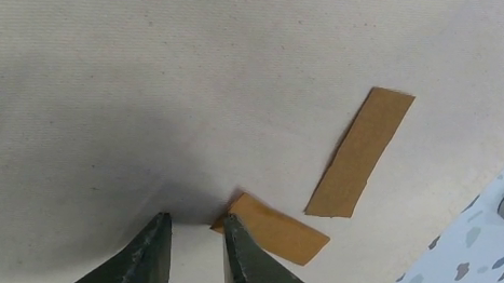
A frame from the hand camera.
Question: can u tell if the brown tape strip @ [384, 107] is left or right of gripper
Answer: Right

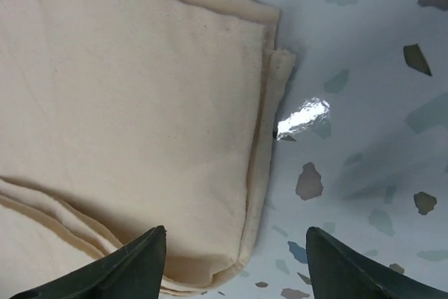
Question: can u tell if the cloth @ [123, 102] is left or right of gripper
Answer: Left

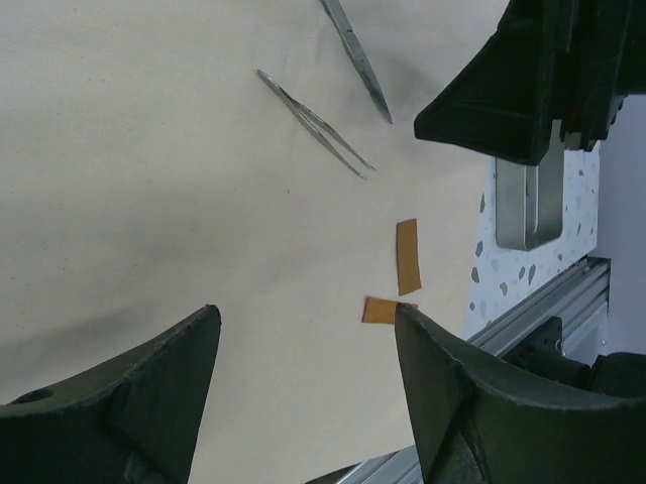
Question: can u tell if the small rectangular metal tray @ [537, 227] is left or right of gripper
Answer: Right

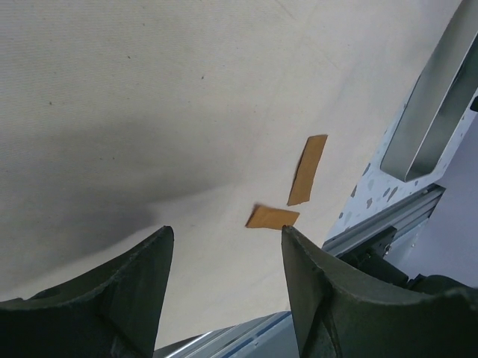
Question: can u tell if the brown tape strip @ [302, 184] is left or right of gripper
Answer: Right

